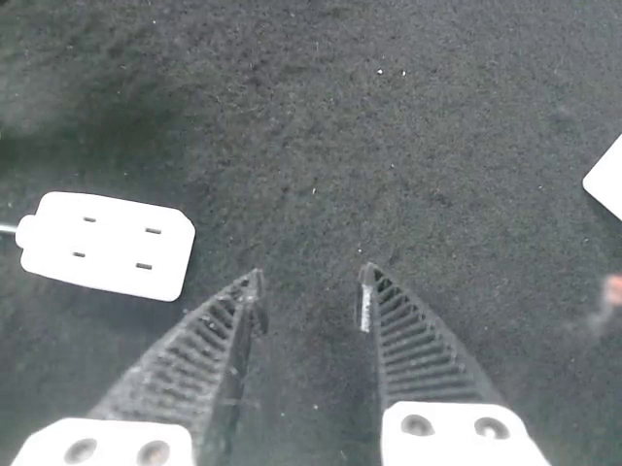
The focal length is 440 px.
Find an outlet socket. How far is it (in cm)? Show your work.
Position in the image: (108, 246)
Opposite edges: (87, 286), (103, 196)
Apparent size = √((103 - 87)² + (286 - 196)²) = 91 px
Physical size ≈ 3.0 cm
Distance from the camera = focal length · physical size / apparent size = 440 · 3.0 / 91 = 14.5 cm
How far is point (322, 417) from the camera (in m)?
0.153
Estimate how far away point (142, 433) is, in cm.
7.5
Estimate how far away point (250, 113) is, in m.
0.177
